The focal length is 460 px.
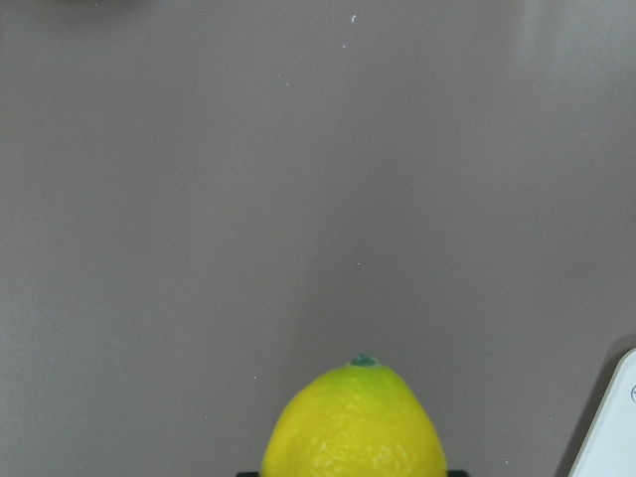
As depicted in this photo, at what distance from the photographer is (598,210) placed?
0.455 m

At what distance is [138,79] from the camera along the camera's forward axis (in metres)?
0.453

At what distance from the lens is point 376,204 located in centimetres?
45.7

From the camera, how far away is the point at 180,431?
0.470 metres

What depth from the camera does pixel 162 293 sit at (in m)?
0.464

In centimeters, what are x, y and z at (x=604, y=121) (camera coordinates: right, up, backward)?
(28.0, 11.7, -45.1)

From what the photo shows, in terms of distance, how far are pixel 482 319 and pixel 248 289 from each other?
0.771 feet

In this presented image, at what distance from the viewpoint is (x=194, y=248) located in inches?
18.16

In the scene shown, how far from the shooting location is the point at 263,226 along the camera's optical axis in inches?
18.09

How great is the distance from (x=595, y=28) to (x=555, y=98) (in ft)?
0.257

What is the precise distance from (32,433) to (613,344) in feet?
1.958

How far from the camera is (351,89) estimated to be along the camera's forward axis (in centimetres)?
45.2

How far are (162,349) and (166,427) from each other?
0.265 feet

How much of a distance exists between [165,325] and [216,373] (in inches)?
2.76

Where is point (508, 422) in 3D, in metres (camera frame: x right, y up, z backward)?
(0.191, -0.183, -0.465)

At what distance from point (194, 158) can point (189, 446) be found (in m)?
0.291

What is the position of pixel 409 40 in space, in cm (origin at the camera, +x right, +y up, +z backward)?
(8.9, 19.5, -44.9)

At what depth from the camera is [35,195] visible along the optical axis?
46.0cm
